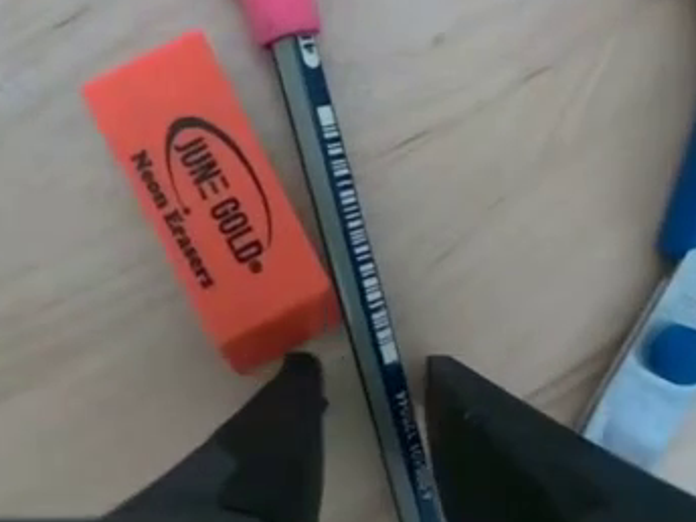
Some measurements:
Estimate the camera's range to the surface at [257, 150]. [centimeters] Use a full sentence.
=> The depth of the surface at [257, 150] is 9.4 cm.
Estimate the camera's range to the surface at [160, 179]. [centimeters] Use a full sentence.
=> The depth of the surface at [160, 179] is 9.2 cm.
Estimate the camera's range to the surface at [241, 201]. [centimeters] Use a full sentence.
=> The depth of the surface at [241, 201] is 9.4 cm.
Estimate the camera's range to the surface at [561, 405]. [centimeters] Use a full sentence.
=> The depth of the surface at [561, 405] is 11.3 cm.
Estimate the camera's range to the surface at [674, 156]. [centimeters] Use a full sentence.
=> The depth of the surface at [674, 156] is 11.2 cm.
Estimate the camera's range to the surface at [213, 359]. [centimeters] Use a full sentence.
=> The depth of the surface at [213, 359] is 10.1 cm.
